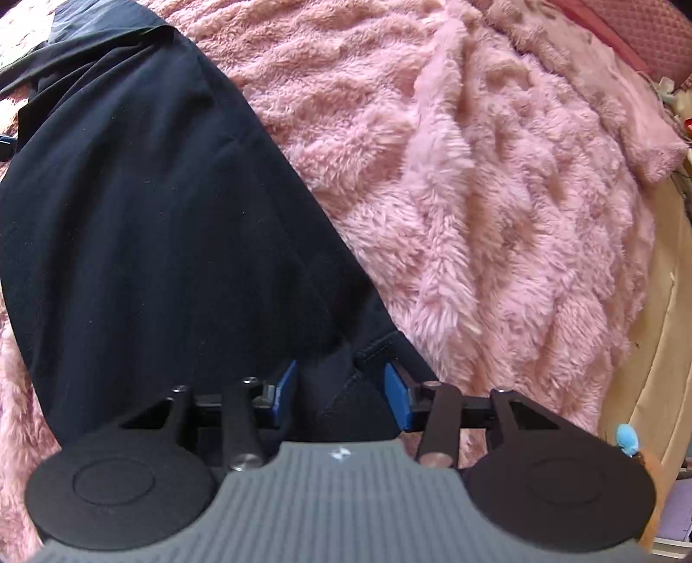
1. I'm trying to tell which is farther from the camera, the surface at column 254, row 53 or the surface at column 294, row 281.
surface at column 254, row 53
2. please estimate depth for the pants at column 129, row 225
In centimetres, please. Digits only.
17.0
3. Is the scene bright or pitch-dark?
Bright
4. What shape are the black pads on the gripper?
Rounded, like flat discs
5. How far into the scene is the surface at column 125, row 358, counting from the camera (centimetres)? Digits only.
14.6
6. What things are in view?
A dark garment lies on a fluffy pink blanket, with a tan surface and some small items at the right edge.
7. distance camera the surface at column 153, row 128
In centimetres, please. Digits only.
19.1
